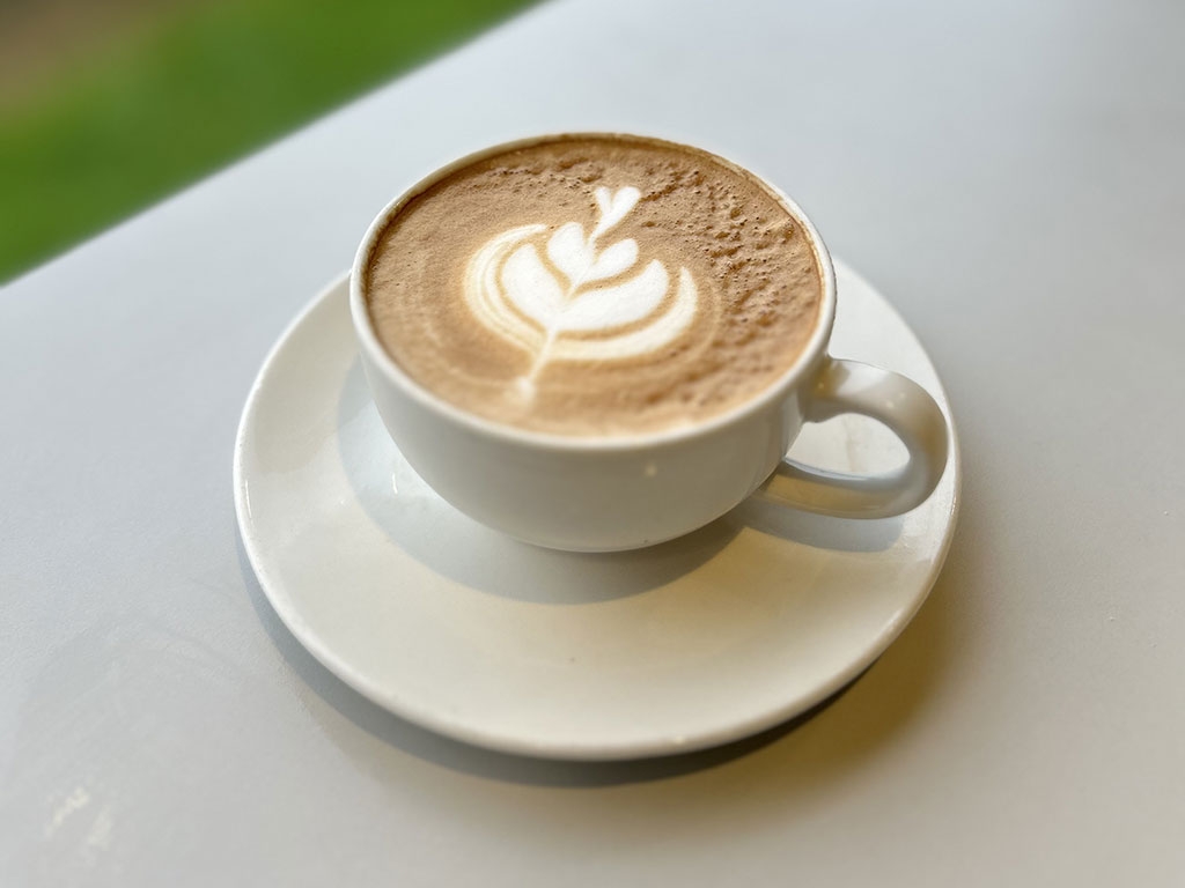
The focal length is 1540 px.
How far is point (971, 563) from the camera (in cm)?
33.8
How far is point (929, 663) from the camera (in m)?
0.32
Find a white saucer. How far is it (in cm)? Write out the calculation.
Location: (554, 606)
Edge pixels: (247, 541), (922, 600)
Apparent span = √((922 − 247)² + (600 − 541)²) = 678 px
Actual span ≈ 13.9 cm
Distance from the camera = focal length × actual span / apparent span = 1540 × 13.9 / 678 = 31.6 cm
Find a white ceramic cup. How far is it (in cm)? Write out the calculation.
Location: (653, 463)
Edge pixels: (383, 421), (942, 453)
Apparent span = √((942 − 383)² + (453 − 421)²) = 560 px
Actual span ≈ 11.0 cm
Distance from the camera = focal length × actual span / apparent span = 1540 × 11.0 / 560 = 30.2 cm
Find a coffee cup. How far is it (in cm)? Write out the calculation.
Location: (634, 352)
Edge pixels: (354, 272), (947, 433)
Apparent span = √((947 − 354)² + (433 − 272)²) = 614 px
Actual span ≈ 12.5 cm
Distance from the camera = focal length × actual span / apparent span = 1540 × 12.5 / 614 = 31.4 cm
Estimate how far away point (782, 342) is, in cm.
31.3
